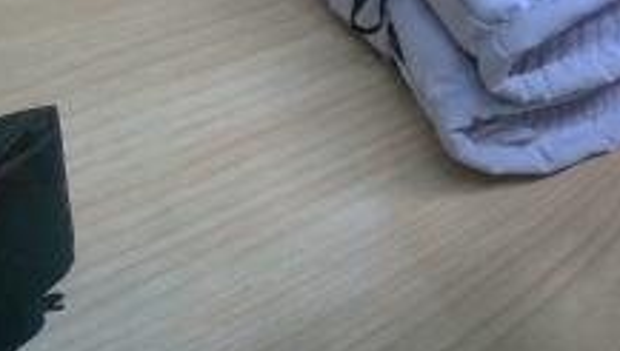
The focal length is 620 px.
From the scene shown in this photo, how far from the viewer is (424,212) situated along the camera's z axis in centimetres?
14.8

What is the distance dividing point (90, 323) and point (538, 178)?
0.359 feet

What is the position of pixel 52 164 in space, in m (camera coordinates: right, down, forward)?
(-0.033, -0.002, 0.080)

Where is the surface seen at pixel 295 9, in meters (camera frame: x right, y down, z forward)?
(-0.004, -0.053, 0.195)

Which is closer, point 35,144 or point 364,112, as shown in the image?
point 35,144

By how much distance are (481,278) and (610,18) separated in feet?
0.211

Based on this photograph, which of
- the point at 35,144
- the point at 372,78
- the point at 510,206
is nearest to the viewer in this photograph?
the point at 35,144

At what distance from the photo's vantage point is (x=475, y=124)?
14.0cm

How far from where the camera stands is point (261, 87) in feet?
0.569

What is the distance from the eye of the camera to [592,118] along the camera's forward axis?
15.6 centimetres

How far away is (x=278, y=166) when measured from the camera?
15.6 centimetres

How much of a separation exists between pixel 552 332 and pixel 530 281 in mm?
12

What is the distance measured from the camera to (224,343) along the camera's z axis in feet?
0.418

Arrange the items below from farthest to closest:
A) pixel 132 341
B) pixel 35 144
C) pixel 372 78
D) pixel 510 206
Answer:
pixel 372 78 > pixel 510 206 > pixel 132 341 > pixel 35 144

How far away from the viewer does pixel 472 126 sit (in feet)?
0.459

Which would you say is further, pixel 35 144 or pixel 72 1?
pixel 72 1

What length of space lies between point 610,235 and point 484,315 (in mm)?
39

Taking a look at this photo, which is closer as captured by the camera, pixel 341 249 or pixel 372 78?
pixel 341 249

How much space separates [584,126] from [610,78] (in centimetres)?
1.8

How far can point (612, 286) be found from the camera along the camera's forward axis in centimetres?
13.8

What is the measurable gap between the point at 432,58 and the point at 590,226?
0.054 metres

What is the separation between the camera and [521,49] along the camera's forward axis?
11.5cm

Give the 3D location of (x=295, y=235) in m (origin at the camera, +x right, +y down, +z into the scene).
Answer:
(-0.003, 0.013, 0.144)
